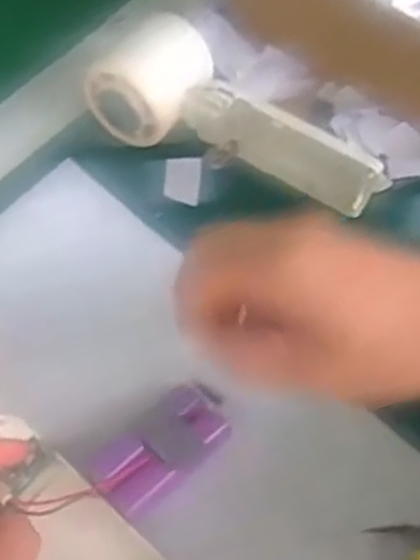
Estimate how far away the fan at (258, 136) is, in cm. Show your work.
Opposite edges: (114, 41), (355, 217)
Actual span ≈ 16.9 cm
Apparent span = √((355 − 114)² + (217 − 41)²) = 298 px
Focal length ≈ 770 px
Depth = focal length × actual span ÷ apparent span = 770 × 16.9 ÷ 298 = 43.7 cm
